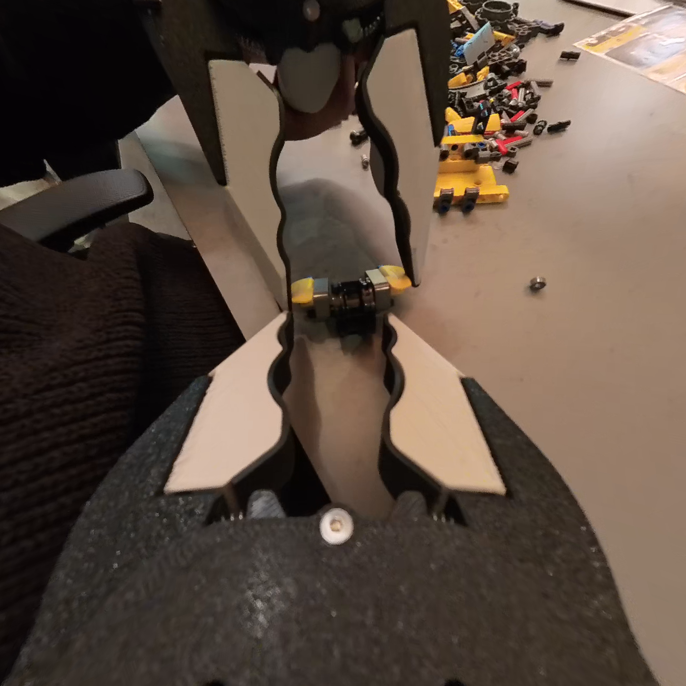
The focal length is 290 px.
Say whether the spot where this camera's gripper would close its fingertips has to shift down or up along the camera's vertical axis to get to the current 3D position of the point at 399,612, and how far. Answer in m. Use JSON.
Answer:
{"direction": "down", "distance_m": 0.054}

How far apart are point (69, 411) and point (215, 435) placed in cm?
6.0

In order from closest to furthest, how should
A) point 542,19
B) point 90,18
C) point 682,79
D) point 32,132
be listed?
1. point 90,18
2. point 32,132
3. point 682,79
4. point 542,19

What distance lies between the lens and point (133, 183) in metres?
0.371

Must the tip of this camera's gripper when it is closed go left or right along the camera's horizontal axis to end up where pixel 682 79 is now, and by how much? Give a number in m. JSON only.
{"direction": "right", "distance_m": 0.285}

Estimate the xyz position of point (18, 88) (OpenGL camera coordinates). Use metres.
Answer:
(-0.218, 0.171, -0.193)

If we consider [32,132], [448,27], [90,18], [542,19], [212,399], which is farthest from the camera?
[542,19]

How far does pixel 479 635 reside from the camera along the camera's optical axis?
4.0cm

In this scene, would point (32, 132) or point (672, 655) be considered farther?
point (32, 132)

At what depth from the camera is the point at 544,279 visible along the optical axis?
162 mm

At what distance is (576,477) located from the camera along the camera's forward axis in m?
0.124

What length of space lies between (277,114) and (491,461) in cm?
14.0

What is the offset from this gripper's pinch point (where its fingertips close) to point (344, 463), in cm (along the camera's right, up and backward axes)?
(0.1, -7.1, 1.8)

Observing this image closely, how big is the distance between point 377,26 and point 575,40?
0.332m

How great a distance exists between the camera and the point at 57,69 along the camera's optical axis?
0.620 feet

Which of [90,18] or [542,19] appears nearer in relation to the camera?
[90,18]

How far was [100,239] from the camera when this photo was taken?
0.497 ft

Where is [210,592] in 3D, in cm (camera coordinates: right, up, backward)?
(-2.0, -3.8, -4.4)

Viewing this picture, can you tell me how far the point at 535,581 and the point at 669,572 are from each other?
0.398 feet

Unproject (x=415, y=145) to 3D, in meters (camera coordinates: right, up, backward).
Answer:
(0.031, 0.086, -0.125)

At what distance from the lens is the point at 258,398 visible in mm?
84

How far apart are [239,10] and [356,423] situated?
0.165 metres

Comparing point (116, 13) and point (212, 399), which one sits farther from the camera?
point (116, 13)

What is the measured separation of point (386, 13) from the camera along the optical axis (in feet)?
0.347

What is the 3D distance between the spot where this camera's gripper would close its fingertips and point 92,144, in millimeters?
276

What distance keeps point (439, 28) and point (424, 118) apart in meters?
0.028

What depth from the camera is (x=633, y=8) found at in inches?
11.79
